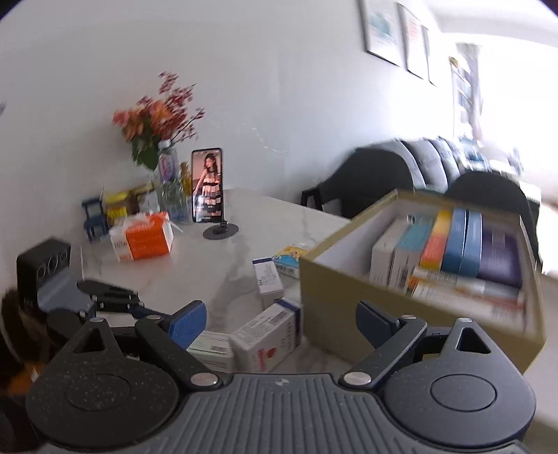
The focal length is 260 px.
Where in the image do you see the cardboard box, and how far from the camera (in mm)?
(349, 300), 240 mm

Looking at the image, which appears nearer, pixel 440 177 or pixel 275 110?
pixel 275 110

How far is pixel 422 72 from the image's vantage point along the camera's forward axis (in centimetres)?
184.8

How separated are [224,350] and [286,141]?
1.026 metres

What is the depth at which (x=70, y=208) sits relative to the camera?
0.615 m

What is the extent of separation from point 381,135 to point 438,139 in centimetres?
116.7

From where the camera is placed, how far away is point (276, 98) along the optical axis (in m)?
0.998

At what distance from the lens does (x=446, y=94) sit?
8.012ft

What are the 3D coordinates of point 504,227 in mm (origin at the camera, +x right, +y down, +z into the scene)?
(371, -23, 316)

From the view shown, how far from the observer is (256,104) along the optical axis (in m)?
0.949

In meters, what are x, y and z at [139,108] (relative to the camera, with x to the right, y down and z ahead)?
(-0.457, -0.424, 0.666)

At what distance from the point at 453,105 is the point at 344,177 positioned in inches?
115.09

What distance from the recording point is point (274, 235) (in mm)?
586

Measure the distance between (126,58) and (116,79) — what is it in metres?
0.079

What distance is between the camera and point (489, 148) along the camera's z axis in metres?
3.098

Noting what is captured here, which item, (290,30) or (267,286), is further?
(290,30)

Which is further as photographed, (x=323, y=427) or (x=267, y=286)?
(x=267, y=286)

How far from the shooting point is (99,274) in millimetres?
479
